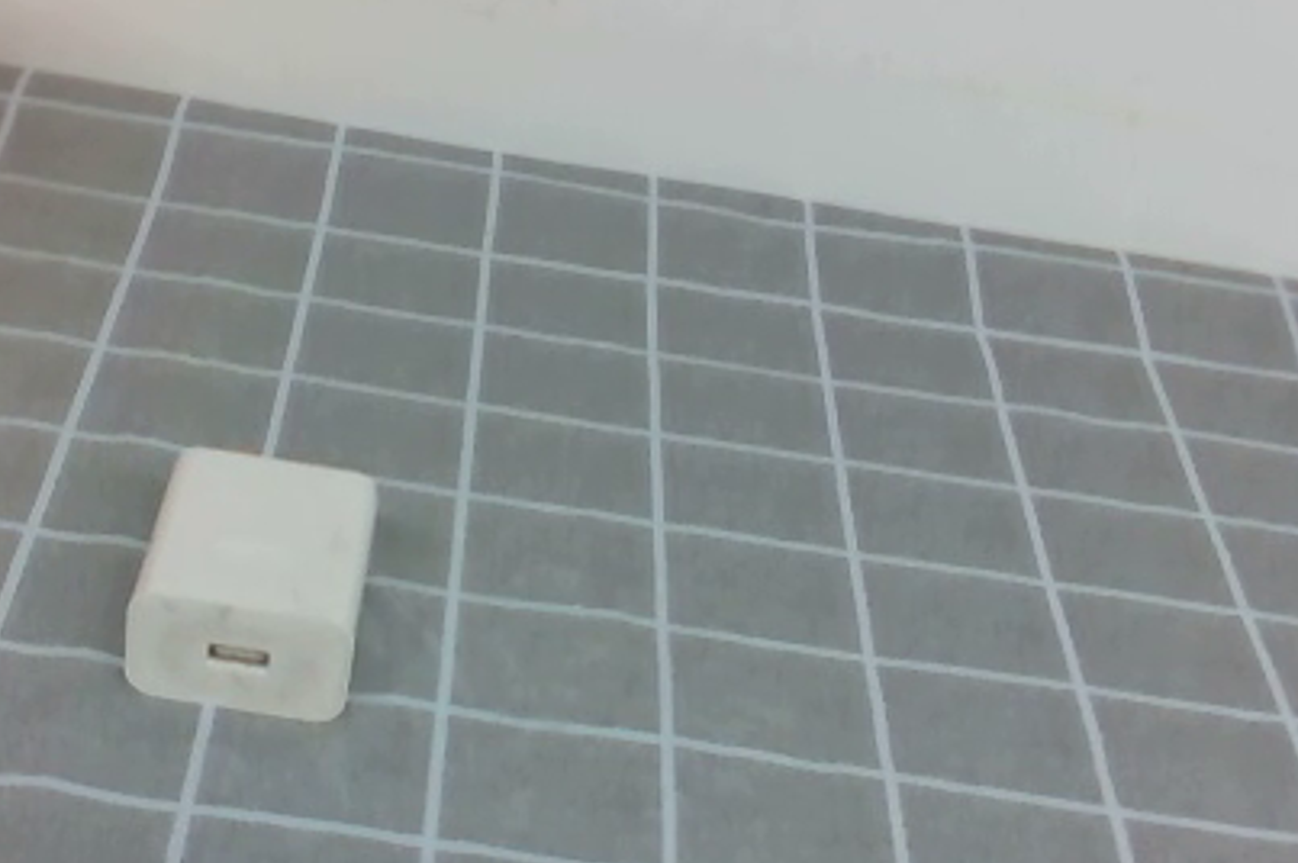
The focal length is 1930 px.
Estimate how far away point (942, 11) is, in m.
0.554
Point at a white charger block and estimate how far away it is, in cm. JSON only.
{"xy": [243, 616], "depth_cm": 38.8}
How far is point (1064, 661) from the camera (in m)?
0.448
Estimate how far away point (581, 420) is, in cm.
49.5
